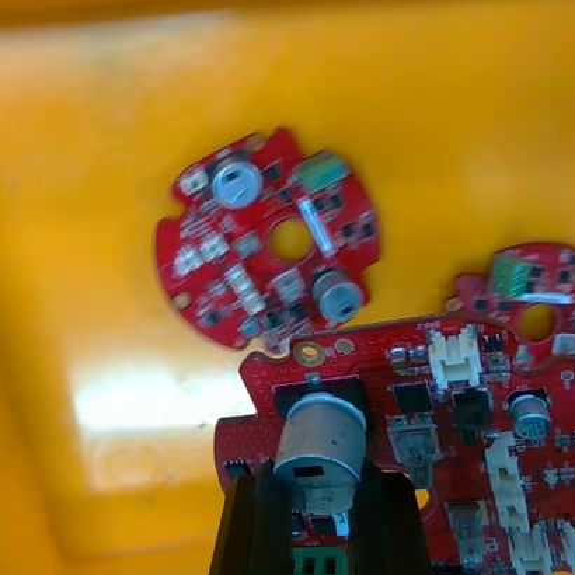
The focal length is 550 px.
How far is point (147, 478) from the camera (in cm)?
27.2
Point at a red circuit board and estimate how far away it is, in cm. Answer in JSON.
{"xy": [225, 276], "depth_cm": 22.1}
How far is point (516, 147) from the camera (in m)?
0.227
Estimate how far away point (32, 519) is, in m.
0.266
